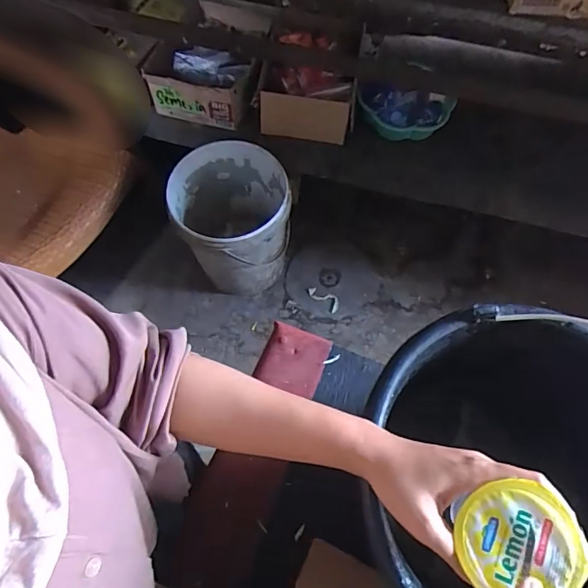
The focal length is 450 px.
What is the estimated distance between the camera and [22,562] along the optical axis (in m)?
0.217

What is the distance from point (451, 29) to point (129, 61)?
842 mm

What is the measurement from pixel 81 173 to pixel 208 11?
662 mm

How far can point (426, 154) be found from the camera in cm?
112.0

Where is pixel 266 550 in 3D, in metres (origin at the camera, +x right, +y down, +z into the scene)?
(-0.032, 0.297, 0.518)

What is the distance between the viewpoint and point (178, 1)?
129.0 centimetres

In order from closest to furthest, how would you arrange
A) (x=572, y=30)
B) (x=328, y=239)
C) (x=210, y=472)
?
(x=210, y=472) < (x=572, y=30) < (x=328, y=239)

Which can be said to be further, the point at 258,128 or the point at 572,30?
the point at 258,128

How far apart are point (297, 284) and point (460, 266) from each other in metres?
0.487

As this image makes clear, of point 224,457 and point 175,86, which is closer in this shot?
point 224,457

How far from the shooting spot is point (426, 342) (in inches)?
15.37

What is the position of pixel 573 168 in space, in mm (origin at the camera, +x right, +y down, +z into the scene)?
(632, -284, 1012)

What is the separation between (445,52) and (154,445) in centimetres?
85.0

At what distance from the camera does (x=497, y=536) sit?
279mm

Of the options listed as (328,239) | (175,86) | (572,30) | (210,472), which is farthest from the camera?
(328,239)

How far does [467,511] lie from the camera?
11.28 inches

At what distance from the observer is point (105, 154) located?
1.192 m

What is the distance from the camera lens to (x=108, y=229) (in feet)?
3.984

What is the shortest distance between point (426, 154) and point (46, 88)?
1070 millimetres

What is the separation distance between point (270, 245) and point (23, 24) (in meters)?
0.855

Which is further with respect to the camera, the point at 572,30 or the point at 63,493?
the point at 572,30

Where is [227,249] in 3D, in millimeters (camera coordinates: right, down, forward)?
(-159, -106, 1073)

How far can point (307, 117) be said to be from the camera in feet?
3.770
